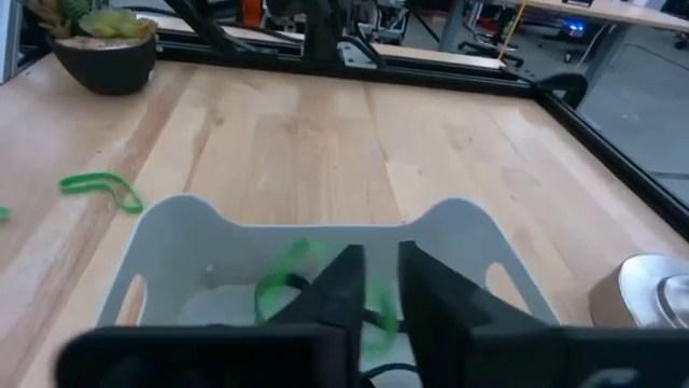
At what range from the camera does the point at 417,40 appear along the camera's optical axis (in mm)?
2981

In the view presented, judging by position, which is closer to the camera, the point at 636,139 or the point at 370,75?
the point at 370,75

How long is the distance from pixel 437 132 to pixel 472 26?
3.185 m

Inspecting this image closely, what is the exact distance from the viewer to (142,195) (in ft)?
0.952

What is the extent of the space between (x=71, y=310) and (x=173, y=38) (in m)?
0.418

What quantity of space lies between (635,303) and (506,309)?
25.5 centimetres

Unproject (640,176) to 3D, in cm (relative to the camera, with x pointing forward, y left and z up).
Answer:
(41.4, -35.0, 2.3)

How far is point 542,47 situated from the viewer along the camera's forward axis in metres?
3.542

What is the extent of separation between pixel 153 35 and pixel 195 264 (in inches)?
12.45

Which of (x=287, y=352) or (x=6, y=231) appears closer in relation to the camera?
(x=287, y=352)

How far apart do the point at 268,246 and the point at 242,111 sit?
246 mm

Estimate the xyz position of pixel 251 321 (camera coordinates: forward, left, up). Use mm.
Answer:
(219, 61, -79)

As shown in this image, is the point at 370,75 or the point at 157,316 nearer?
the point at 157,316

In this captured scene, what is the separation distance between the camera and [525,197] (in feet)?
1.223

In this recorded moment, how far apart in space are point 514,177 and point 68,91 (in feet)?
1.692

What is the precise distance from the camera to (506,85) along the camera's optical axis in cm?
56.8

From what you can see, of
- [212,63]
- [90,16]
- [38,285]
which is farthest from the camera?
[212,63]

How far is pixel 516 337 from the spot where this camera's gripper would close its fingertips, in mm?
67

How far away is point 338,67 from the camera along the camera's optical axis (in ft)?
1.697

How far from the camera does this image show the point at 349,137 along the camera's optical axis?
406mm

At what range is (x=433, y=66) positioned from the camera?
1.922ft

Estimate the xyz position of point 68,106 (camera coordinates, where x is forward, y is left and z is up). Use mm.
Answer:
(367, 298, 95)

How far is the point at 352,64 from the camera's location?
1.714 ft

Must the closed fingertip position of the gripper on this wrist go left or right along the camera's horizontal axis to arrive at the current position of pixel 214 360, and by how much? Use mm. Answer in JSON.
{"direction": "left", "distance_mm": 24}

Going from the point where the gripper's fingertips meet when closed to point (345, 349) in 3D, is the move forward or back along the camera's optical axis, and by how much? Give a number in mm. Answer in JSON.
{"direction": "back", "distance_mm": 52}

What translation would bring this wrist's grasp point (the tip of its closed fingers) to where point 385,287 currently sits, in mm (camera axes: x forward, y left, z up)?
(143, -17, -48)

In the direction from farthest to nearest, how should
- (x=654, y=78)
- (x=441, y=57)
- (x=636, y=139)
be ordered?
(x=654, y=78) → (x=636, y=139) → (x=441, y=57)
